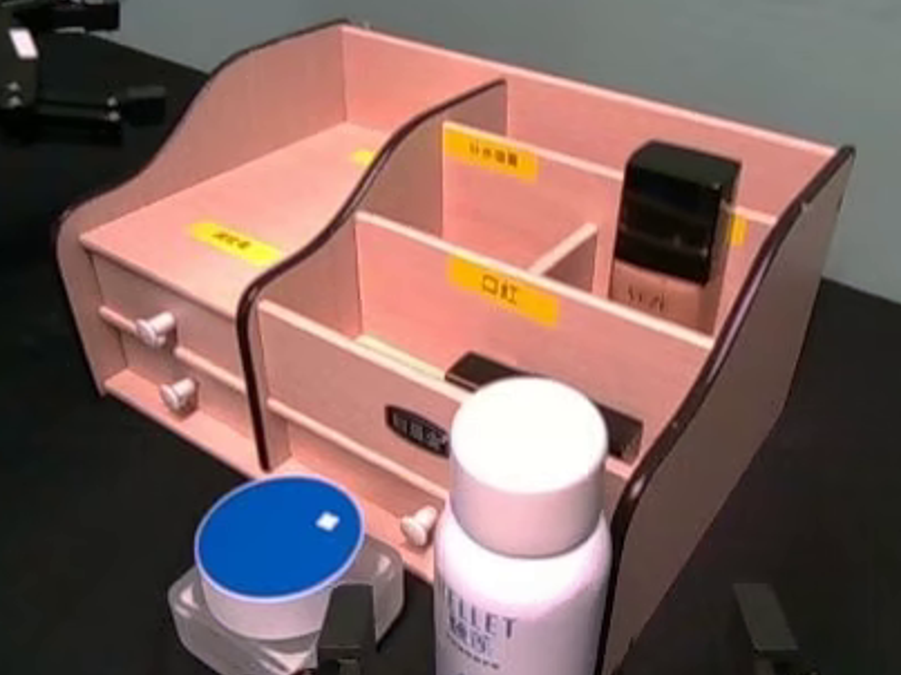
The blue lid: how wide?
Answer: about 5.2 cm
